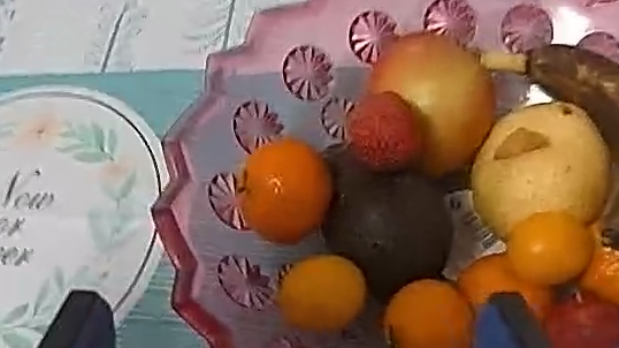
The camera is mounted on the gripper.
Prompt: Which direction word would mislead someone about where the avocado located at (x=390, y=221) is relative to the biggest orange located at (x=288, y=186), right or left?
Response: left

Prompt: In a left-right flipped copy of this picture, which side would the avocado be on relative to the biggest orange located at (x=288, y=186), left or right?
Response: left

